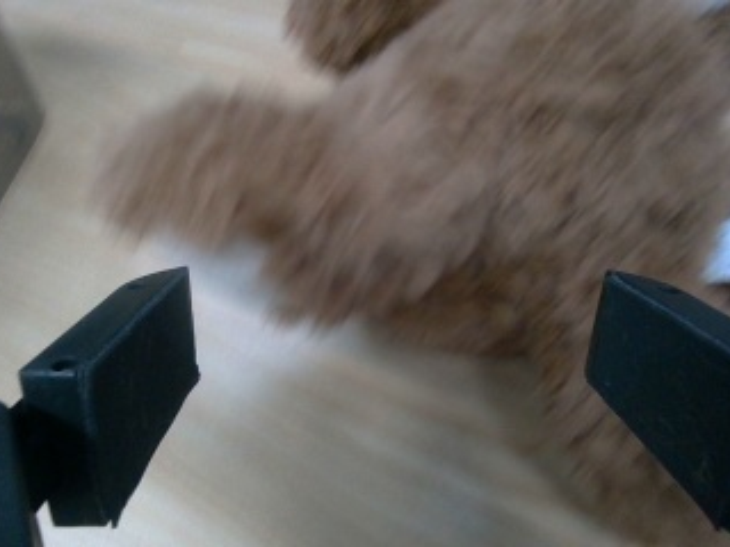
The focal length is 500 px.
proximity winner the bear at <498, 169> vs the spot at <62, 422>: the spot at <62, 422>
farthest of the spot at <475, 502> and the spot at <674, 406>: the spot at <475, 502>
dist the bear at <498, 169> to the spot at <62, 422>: 13 cm
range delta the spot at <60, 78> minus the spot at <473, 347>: 13 cm
